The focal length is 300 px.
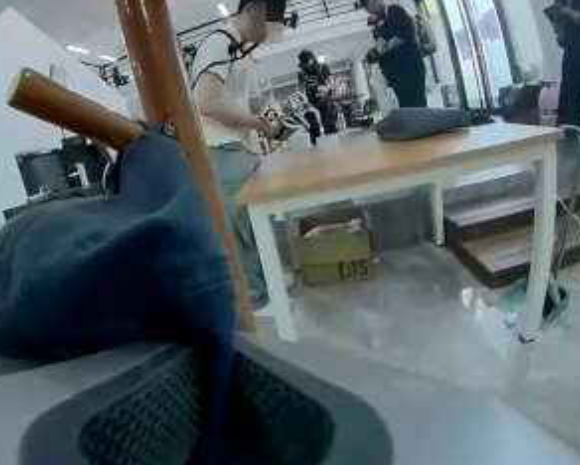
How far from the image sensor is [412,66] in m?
2.326

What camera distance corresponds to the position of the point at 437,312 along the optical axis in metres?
1.371

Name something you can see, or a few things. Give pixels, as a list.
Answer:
- cap (94, 263)

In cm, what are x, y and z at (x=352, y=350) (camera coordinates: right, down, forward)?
(26.9, 49.0, 125.8)

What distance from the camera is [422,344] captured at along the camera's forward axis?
3.996 feet

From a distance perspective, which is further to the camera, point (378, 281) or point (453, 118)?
point (378, 281)

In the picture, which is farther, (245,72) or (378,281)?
(378,281)

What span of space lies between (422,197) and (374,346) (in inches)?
42.60

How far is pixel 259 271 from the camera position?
1.530 metres

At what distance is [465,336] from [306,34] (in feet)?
23.069

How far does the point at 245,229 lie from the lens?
1417 mm

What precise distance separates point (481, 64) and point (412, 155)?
15.472 ft

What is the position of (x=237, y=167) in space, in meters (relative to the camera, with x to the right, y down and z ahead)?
(-0.231, -0.291, 1.317)

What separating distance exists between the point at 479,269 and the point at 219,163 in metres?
1.369

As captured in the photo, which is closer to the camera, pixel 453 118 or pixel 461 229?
pixel 453 118

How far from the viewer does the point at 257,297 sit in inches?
60.42

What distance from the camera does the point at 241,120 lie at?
122.6 cm

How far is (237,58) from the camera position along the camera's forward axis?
118.4 cm
